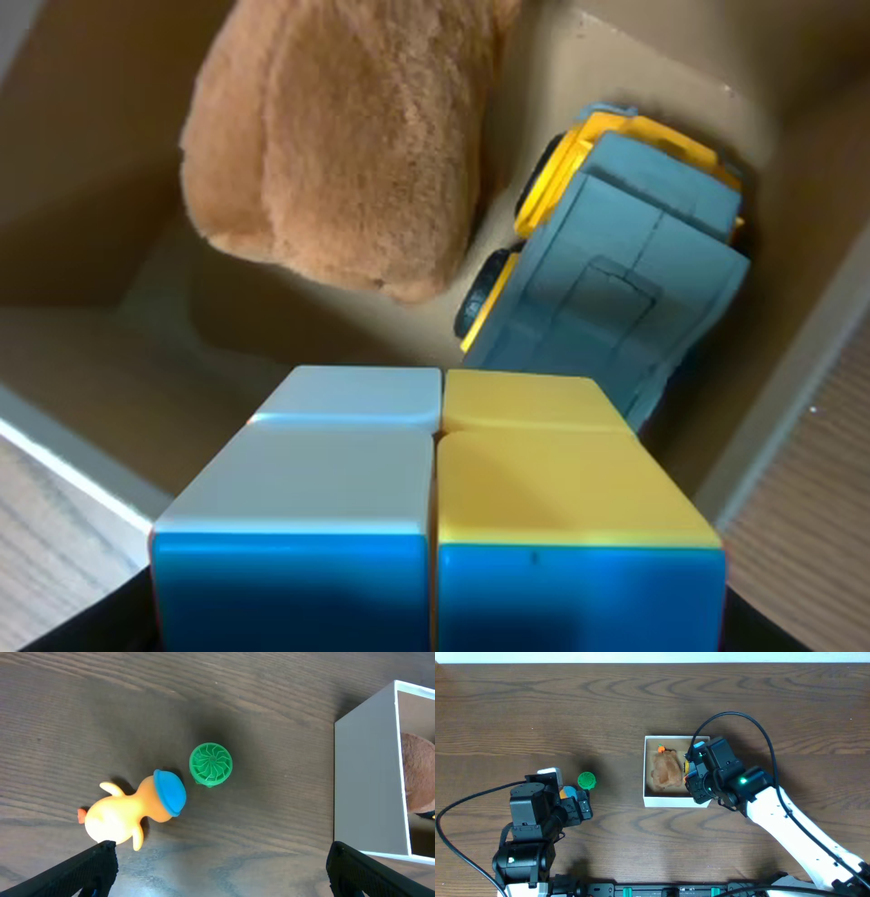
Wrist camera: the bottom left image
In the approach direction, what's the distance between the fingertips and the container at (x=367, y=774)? roughly 15.4 cm
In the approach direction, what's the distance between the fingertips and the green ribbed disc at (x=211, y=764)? roughly 16.7 cm
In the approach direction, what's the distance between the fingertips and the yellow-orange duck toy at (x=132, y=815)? roughly 11.1 cm
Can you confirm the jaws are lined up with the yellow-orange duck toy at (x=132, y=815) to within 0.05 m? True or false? false
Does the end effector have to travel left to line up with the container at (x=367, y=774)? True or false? false
